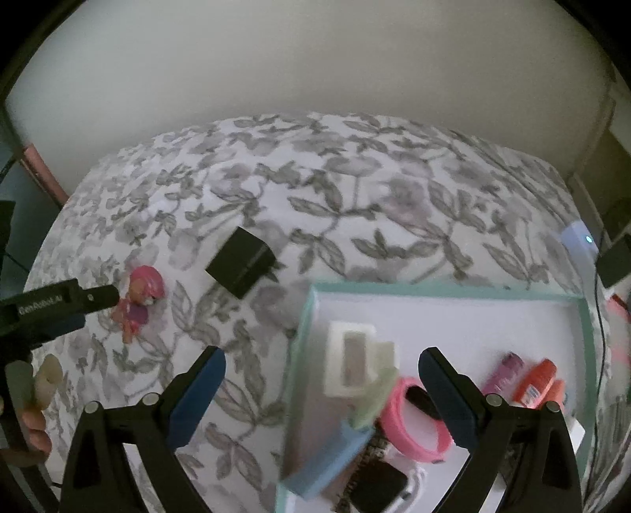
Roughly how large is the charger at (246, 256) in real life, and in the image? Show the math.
Actual size: about 4.9 cm
Opposite edges: (223, 287), (261, 239)
Size in pixels = sqrt((261 - 223)^2 + (287 - 239)^2) = 61 px
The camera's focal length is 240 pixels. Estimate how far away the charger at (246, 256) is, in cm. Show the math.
Distance from the camera = focal length * actual size / size in pixels = 240 * 4.9 / 61 = 19.3 cm
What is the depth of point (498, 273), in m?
0.187
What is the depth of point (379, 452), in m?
0.123
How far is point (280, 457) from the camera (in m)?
0.141
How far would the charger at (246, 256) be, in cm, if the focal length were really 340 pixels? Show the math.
Distance from the camera = focal length * actual size / size in pixels = 340 * 4.9 / 61 = 27.3 cm
